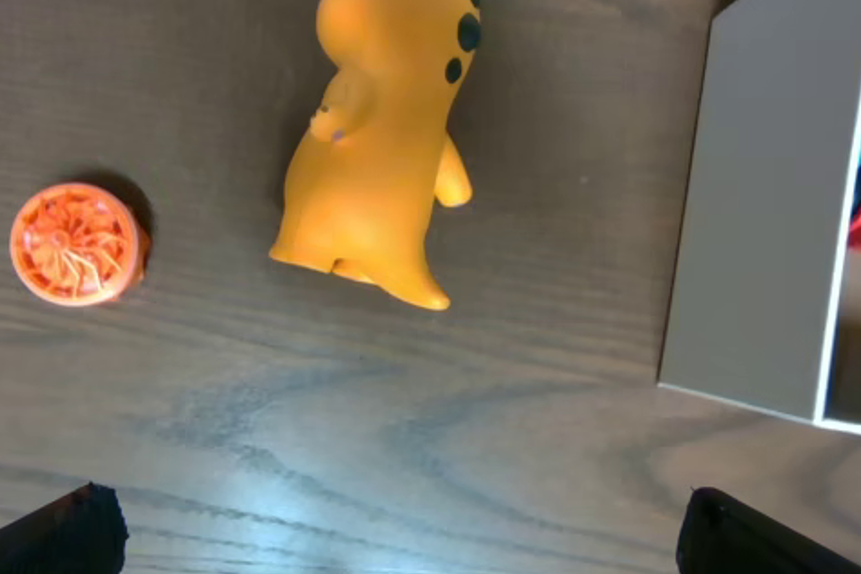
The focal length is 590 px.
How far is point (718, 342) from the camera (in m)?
0.25
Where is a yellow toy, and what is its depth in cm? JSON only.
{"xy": [398, 28], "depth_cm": 21.7}
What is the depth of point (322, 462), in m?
0.28
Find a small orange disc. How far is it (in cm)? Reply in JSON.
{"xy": [80, 242], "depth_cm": 24.5}
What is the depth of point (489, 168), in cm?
28.6
